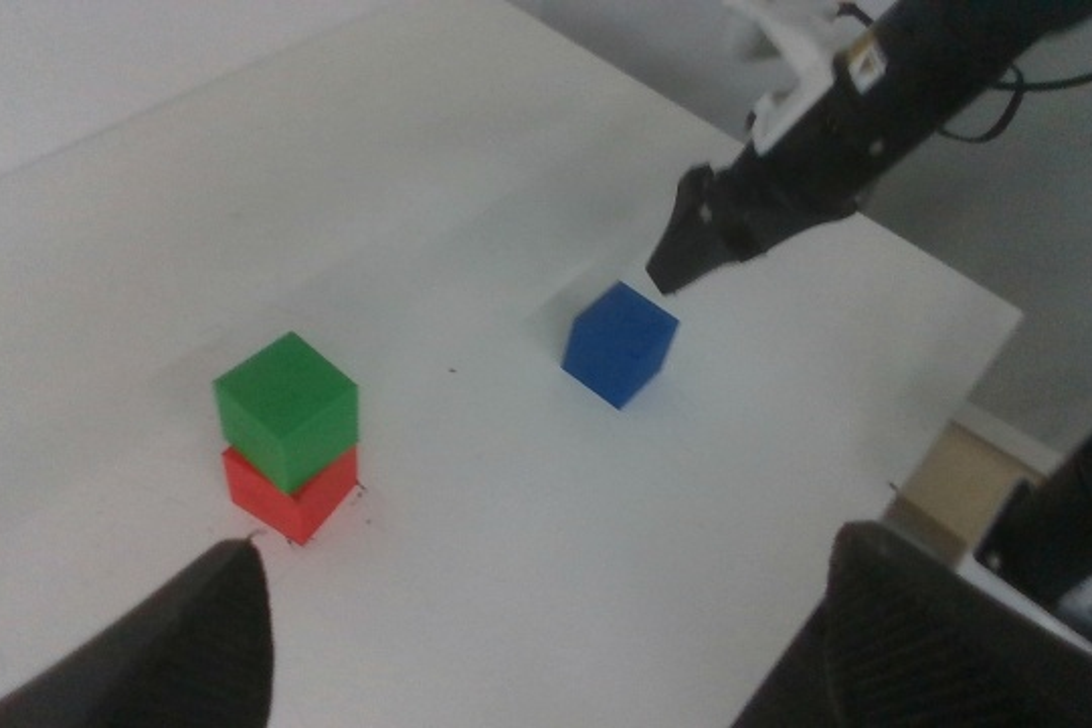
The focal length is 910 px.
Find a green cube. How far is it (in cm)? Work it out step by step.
Position in the image: (286, 395)
Edges: (249, 359), (330, 462)
Size in the image = √((330 - 249)² + (462 - 359)²) = 131 px
Real size ≈ 6.9 cm
Distance = focal length · real size / size in the image = 910 · 6.9 / 131 = 47.9 cm
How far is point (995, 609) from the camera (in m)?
0.092
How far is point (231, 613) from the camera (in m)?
0.105
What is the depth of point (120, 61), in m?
0.680
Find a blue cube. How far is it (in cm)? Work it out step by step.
Position in the image: (623, 330)
Edges: (586, 385), (649, 301)
Size in the image = √((649 - 586)² + (385 - 301)²) = 105 px
Real size ≈ 6.8 cm
Distance = focal length · real size / size in the image = 910 · 6.8 / 105 = 58.9 cm
